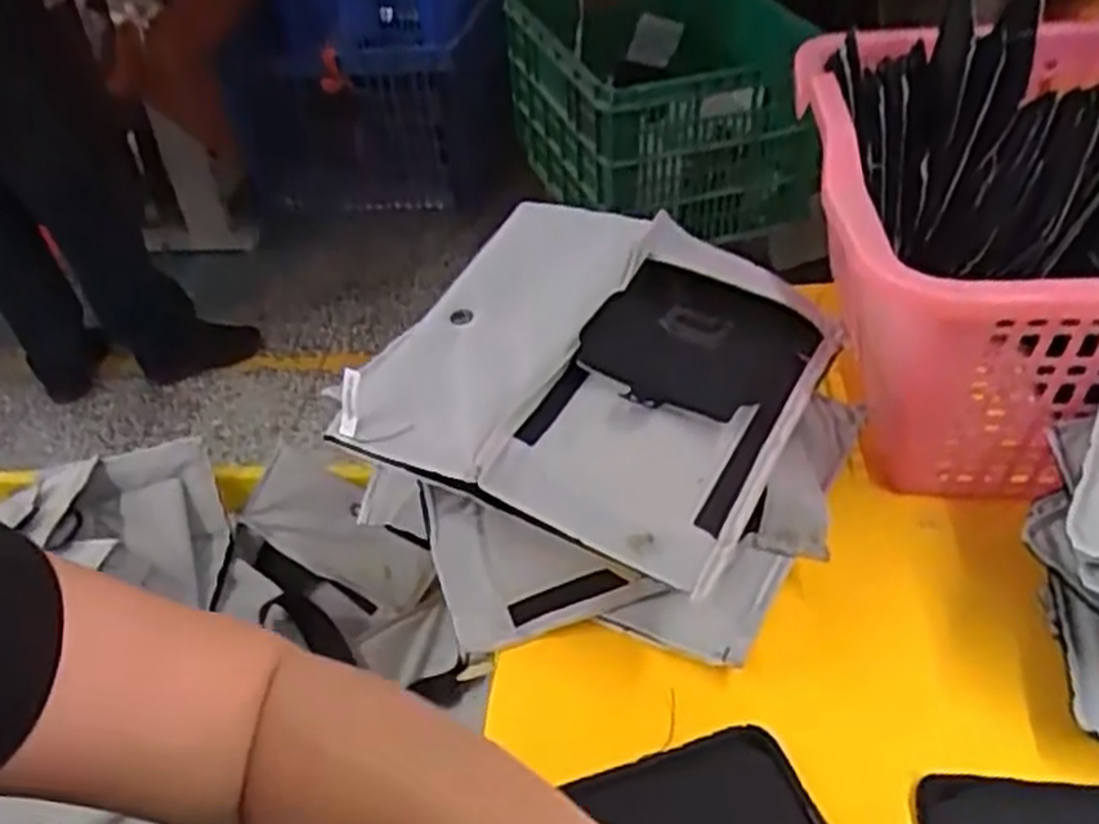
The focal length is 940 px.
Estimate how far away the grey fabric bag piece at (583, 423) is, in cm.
53.7
